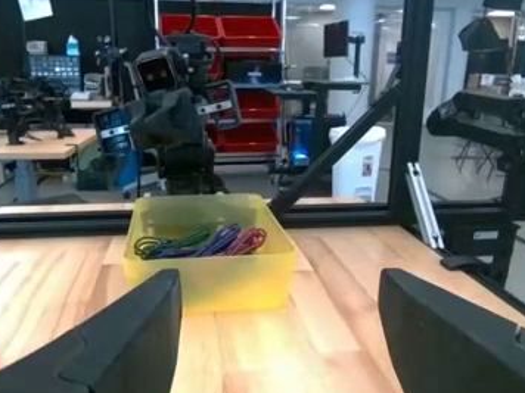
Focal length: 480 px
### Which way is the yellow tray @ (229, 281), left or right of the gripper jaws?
The lateral correction needed for the yellow tray @ (229, 281) is to the left.

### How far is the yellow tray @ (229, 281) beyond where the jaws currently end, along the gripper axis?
Along the gripper's pointing direction, the yellow tray @ (229, 281) lies ahead of the fingertips by 35.6 cm.

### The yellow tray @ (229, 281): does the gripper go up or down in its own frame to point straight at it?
For pointing at the yellow tray @ (229, 281), the required vertical shift in the gripper frame is down.

